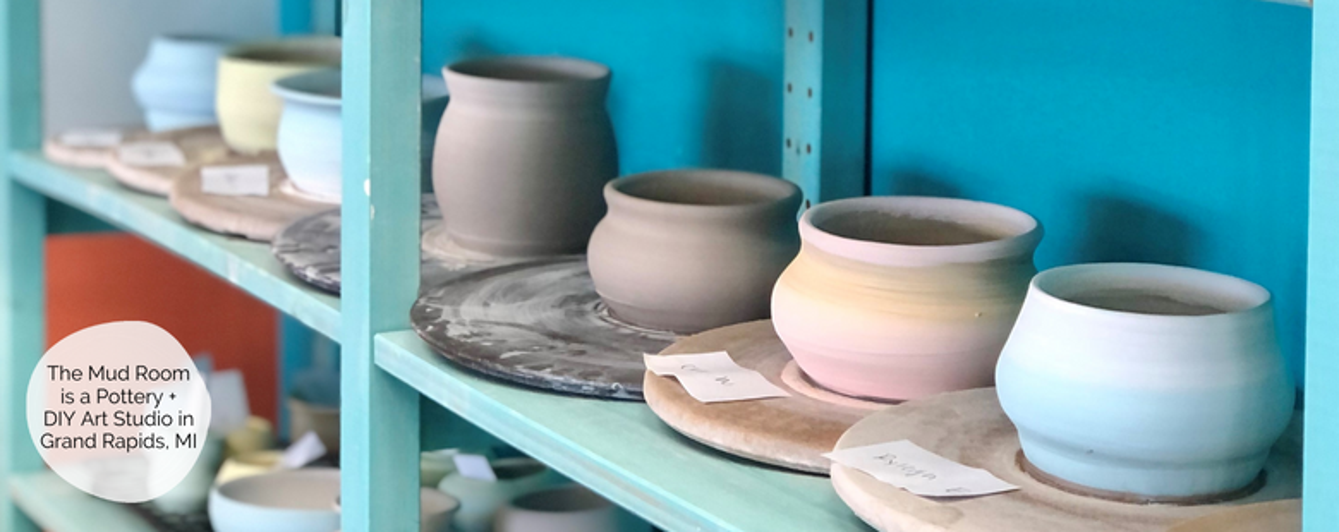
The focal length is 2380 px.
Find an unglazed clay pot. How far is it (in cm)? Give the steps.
Position in the image: (1147, 378)
Edge pixels: (999, 361), (1291, 399)
Apparent span = sqrt((1291 - 999)^2 + (399 - 361)^2) = 294 px
Real span: about 14.9 cm
Depth = focal length * real span / apparent span = 2380 * 14.9 / 294 = 120.6 cm
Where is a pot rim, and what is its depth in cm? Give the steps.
Position in the image: (922, 253)
Edge pixels: (800, 229), (1042, 234)
Apparent span = sqrt((1042 - 800)^2 + (234 - 229)^2) = 242 px
Real span: about 14.0 cm
Depth = focal length * real span / apparent span = 2380 * 14.0 / 242 = 137.7 cm
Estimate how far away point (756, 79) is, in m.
1.905
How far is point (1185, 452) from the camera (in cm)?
119.7
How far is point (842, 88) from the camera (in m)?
1.772
